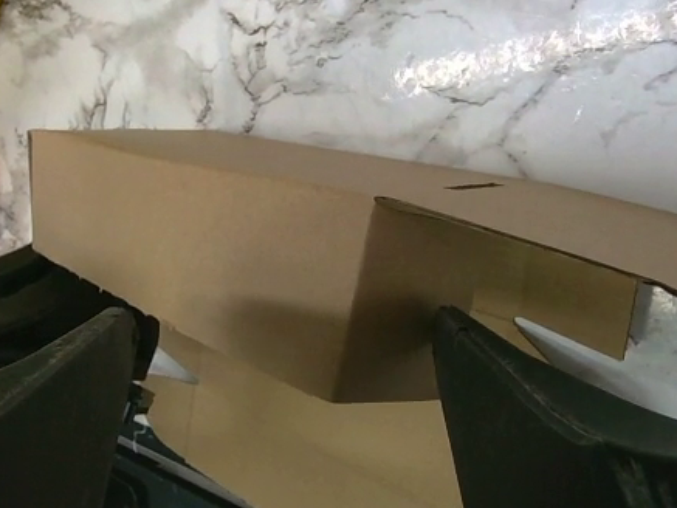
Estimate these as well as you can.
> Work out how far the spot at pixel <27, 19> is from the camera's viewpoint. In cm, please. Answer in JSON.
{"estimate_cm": 41.3}
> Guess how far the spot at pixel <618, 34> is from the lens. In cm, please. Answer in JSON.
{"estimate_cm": 17.9}
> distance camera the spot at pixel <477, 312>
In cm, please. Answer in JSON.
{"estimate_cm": 22.4}
